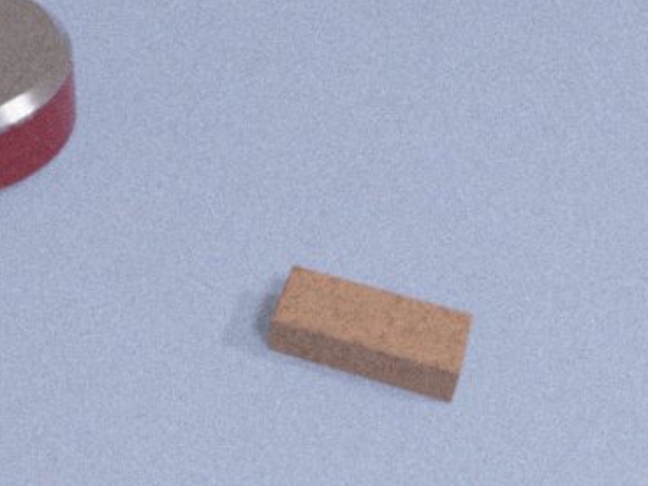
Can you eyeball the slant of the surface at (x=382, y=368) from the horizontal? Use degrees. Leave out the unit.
90
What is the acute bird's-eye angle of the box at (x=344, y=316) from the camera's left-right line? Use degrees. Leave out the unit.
15
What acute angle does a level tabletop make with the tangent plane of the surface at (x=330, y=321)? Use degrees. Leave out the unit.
1
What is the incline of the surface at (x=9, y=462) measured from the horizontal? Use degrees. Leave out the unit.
0
